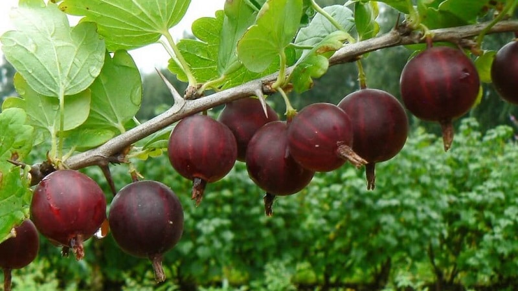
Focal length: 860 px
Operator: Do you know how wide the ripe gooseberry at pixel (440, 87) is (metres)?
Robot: 0.018 m.
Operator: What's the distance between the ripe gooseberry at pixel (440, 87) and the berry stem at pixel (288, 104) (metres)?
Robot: 0.039 m.
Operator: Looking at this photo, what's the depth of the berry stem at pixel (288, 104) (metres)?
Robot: 0.213 m.
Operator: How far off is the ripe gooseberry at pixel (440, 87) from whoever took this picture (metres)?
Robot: 0.196 m.
